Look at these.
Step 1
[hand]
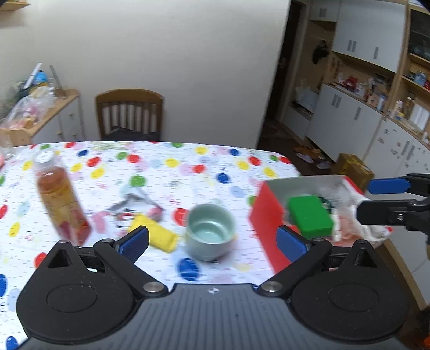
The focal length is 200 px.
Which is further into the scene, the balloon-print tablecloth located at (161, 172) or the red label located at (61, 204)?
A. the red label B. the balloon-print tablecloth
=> B
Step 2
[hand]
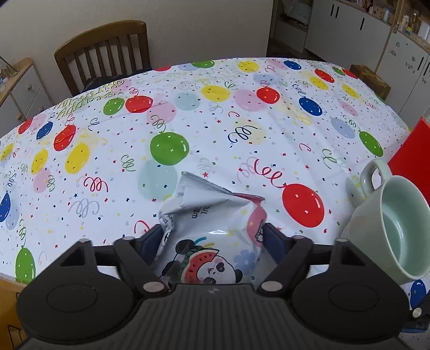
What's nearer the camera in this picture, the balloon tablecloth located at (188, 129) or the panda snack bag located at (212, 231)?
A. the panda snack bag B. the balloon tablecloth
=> A
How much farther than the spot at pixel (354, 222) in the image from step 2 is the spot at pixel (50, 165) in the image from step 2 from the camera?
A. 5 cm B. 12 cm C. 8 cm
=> C
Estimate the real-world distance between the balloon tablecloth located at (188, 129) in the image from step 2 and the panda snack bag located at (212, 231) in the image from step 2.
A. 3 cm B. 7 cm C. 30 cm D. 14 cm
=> D
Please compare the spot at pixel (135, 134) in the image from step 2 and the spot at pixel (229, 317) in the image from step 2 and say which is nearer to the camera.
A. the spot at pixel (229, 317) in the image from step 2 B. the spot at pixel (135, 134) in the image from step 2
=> A
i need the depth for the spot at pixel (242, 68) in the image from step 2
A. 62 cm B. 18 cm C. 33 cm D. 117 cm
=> C
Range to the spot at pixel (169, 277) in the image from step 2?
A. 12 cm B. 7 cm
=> A
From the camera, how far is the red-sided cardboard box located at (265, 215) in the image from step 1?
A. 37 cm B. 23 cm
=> A
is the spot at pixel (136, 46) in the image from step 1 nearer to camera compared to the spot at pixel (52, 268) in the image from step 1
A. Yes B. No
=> B
